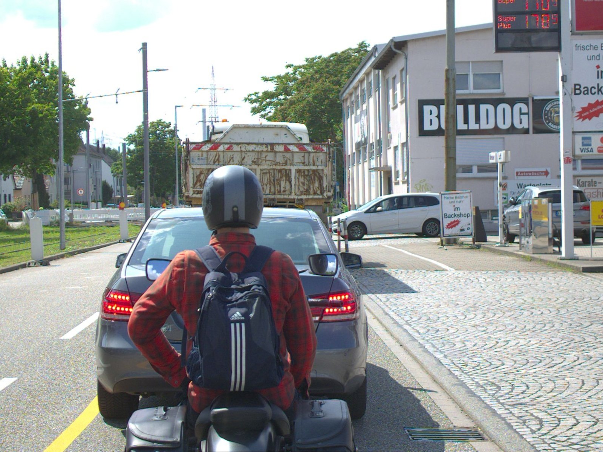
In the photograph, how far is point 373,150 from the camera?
7235 cm

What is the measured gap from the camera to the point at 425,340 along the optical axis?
45.5 ft

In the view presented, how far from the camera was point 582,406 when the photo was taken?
30.2ft

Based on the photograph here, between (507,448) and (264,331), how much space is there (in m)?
3.84

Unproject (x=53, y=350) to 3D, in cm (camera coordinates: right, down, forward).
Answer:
(-251, 125, 1304)

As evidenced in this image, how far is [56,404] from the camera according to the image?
32.1 ft

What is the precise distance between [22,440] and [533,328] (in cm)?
758

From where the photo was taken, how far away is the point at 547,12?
25504mm

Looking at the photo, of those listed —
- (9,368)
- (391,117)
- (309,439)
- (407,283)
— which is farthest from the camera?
(391,117)

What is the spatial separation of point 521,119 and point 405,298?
31767 millimetres

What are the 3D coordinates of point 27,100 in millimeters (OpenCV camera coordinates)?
(-15487, -7041, 72874)

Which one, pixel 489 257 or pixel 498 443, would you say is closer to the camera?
pixel 498 443

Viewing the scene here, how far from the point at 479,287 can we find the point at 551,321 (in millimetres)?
5570

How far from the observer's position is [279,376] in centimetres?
465

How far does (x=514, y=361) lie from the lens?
466 inches

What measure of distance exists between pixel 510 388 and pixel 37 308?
9540 mm

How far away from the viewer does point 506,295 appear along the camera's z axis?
19001 mm

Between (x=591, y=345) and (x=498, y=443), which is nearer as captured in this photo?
(x=498, y=443)

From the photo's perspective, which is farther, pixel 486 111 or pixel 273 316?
pixel 486 111

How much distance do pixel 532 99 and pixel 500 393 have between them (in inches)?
1602

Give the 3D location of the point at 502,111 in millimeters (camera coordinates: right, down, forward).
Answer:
(7732, -4367, 49659)

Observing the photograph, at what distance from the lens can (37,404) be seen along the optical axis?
9700mm

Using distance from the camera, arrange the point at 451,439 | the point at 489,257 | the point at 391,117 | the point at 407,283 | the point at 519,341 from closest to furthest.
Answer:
the point at 451,439, the point at 519,341, the point at 407,283, the point at 489,257, the point at 391,117
